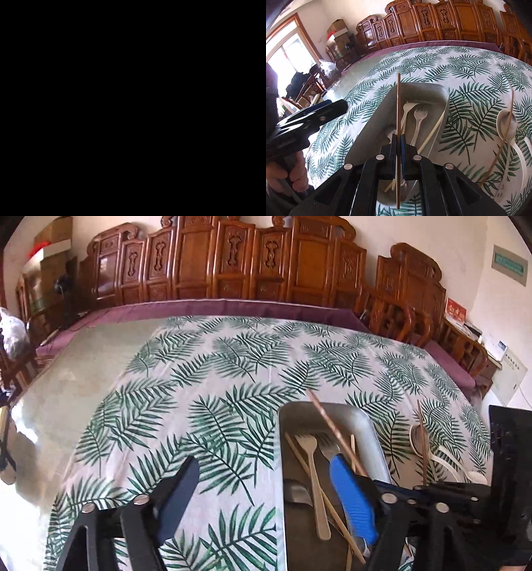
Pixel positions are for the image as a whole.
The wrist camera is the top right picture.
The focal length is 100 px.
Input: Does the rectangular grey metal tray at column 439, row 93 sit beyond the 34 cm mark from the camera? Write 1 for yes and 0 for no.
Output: 0
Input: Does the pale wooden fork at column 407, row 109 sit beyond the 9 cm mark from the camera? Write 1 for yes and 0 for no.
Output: 1
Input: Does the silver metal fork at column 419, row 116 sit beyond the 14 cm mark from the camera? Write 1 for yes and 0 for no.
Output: 1
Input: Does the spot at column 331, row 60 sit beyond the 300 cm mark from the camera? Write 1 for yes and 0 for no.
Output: 0
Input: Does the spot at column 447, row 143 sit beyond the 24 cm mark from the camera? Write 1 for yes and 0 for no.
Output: 0
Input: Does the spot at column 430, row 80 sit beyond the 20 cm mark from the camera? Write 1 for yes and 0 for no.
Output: 1
